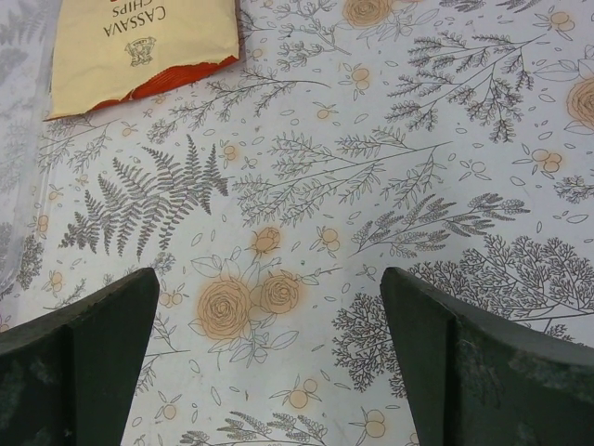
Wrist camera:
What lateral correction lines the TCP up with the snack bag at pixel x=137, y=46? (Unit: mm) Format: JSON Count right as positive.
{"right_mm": -123}
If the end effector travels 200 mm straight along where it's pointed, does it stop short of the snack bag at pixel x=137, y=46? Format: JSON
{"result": true}
